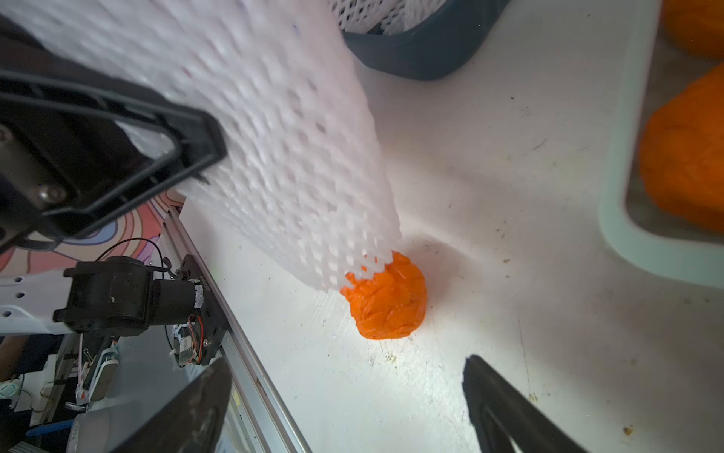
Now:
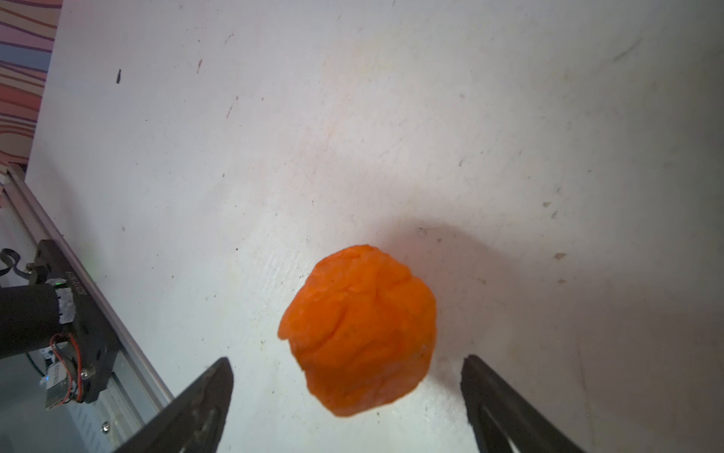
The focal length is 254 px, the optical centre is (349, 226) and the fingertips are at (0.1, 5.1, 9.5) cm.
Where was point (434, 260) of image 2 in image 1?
[434, 264]
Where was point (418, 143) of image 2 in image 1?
[426, 194]
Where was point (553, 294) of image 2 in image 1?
[503, 284]
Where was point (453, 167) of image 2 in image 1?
[445, 209]
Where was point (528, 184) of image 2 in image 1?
[487, 218]
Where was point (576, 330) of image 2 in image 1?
[516, 306]
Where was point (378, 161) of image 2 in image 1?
[404, 204]
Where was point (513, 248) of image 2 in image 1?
[480, 257]
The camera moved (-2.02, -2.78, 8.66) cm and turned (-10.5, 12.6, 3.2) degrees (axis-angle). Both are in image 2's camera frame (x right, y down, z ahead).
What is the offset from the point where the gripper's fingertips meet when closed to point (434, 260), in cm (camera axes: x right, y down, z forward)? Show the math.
In image 1: (434, 264)
Lens distortion: small
Without the rotation = (434, 264) rotated by (10.5, -12.6, -3.2) degrees = (375, 213)
Shift in x = 375 - 434 = -59 px
Pixels from centre = 375 - 349 = 26 px
Depth = (focal length · move right - pixels from centre · move ahead) / shift = (254 · (-2.02) - 26 · 8.66) / (-59) = (-513.08 - 225.16) / (-59) = -738.24 / (-59) = 12.5 cm
Right of the camera = (x - centre x) · depth / focal length = (434 - 349) · 12.5 / 254 = 4.2 cm
Down from the camera = (y - centre y) · depth / focal length = (260 - 226) · 12.5 / 254 = 1.7 cm
From the fingertips = (right, down, depth) - fingertips = (4.2, 1.7, 12.5) - (0.1, 5.1, 9.5) = (4.1, -3.4, 3.0) cm
If I closed now, would that point be between the fingertips? no
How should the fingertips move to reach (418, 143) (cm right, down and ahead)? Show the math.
In image 1: (426, 194)
Lens distortion: small
Without the rotation = (426, 194) rotated by (10.5, -12.6, -3.2) degrees = (367, 144)
Shift in x = 367 - 418 = -51 px
Pixels from centre = 367 - 349 = 18 px
Depth = (focal length · move right - pixels from centre · move ahead) / shift = (254 · (-2.02) - 18 · 8.66) / (-51) = (-513.08 - 155.88) / (-51) = -668.96 / (-51) = 13.1 cm
Right of the camera ≈ 3.6 cm
Down from the camera ≈ -4.0 cm
From the fingertips = (right, down, depth) - fingertips = (3.6, -4.0, 13.1) - (0.1, 5.1, 9.5) = (3.5, -9.1, 3.6) cm
If I closed now, would that point be between the fingertips? no
